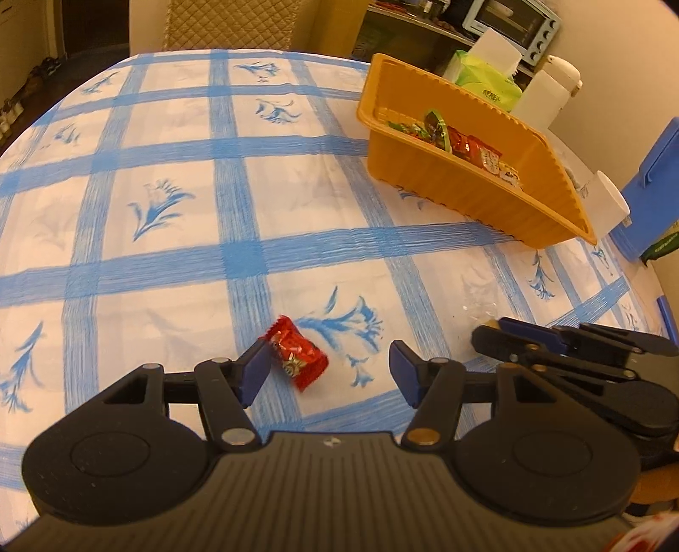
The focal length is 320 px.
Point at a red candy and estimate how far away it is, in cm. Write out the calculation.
Position in the image: (302, 359)
Opposite edges: (269, 329), (317, 377)
Size in pixels = √((317 - 269)² + (377 - 329)²) = 68 px
True size ≈ 3.6 cm
Distance from the camera = focal length · true size / size in pixels = 320 · 3.6 / 68 = 16.9 cm
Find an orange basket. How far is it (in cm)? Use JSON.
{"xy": [545, 213], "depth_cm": 23.0}
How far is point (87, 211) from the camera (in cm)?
18.6
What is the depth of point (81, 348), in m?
0.140
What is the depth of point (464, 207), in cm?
28.1
